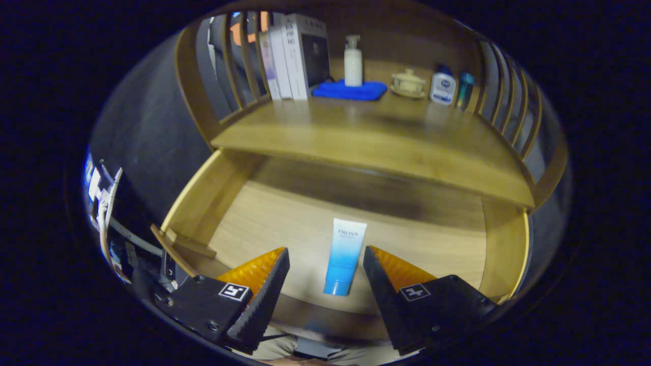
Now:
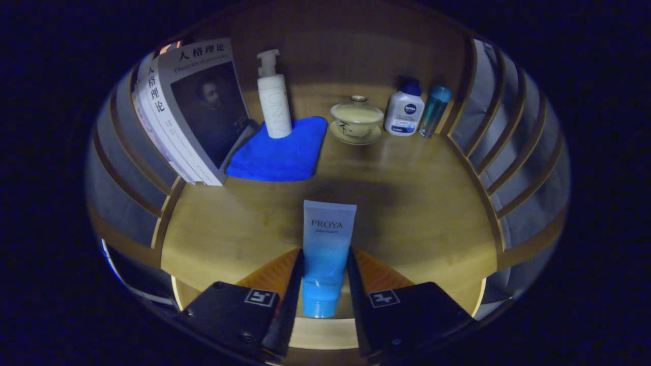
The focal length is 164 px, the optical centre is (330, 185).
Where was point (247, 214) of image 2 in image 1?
[325, 108]
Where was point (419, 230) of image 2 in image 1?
[451, 135]
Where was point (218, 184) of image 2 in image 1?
[304, 98]
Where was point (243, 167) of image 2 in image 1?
[328, 91]
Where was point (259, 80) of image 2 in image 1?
[345, 51]
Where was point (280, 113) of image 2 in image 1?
[356, 71]
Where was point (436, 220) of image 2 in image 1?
[464, 137]
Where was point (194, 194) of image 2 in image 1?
[278, 104]
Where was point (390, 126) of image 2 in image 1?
[433, 94]
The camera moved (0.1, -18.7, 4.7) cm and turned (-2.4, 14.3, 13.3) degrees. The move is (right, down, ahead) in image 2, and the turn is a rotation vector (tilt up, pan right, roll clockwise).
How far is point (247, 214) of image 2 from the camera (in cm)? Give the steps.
In image 1: (325, 108)
Lens distortion: too large to triangulate
Depth by eye ≈ 18.1 cm
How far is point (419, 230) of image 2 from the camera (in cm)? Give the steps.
In image 1: (451, 135)
Lens distortion: too large to triangulate
Depth by eye ≈ 16.5 cm
